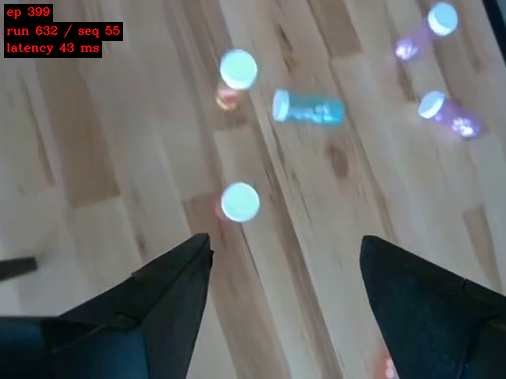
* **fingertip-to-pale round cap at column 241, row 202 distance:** 132 mm.
